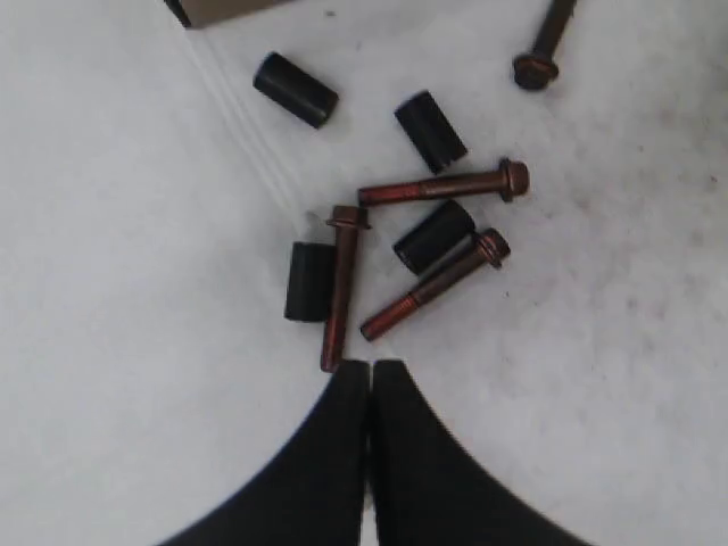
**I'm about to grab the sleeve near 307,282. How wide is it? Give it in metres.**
Approximately 0.019 m.

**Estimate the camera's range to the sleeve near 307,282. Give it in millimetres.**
It's roughly 234 mm from the lens.

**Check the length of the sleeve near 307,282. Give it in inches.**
I'd put the sleeve near 307,282 at 1.3 in.

